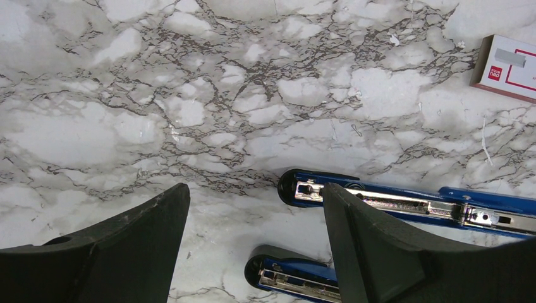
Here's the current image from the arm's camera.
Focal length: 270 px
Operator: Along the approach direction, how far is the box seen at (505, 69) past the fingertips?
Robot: Close to 10.4 cm.
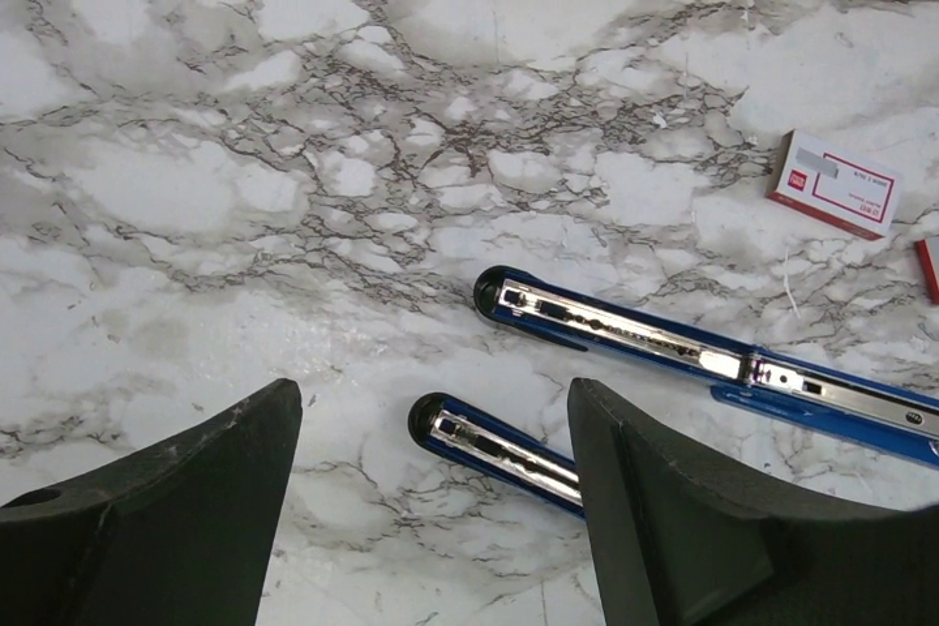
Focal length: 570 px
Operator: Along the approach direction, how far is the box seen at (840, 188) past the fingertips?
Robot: Close to 17.1 cm.
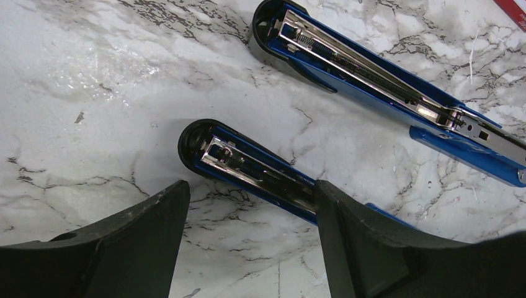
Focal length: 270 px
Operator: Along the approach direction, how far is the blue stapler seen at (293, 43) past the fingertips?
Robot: Close to 4.2 cm.
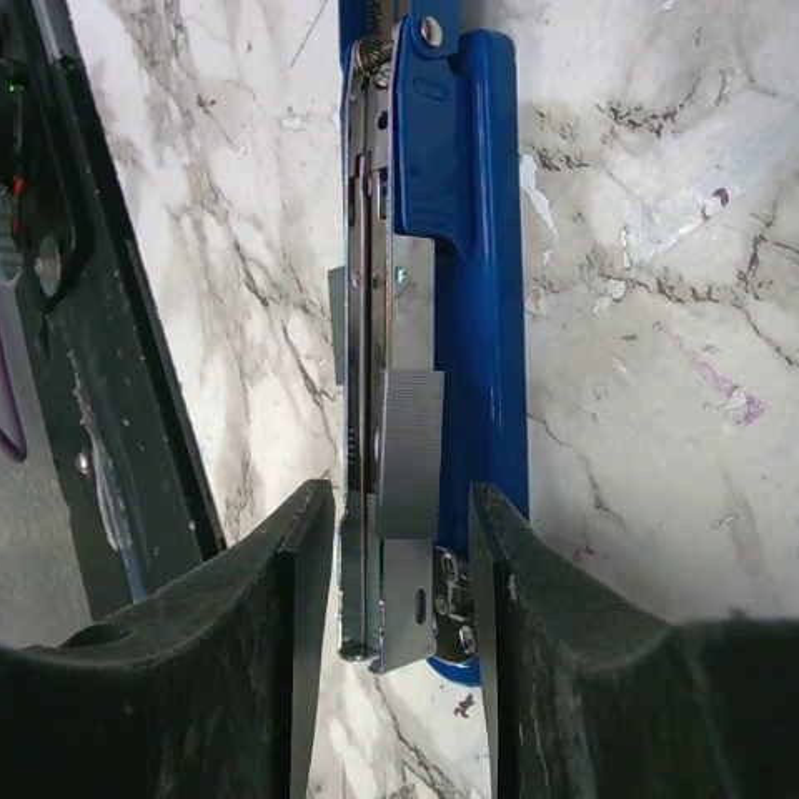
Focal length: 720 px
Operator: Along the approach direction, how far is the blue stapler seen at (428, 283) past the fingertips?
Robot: Close to 3.7 cm.
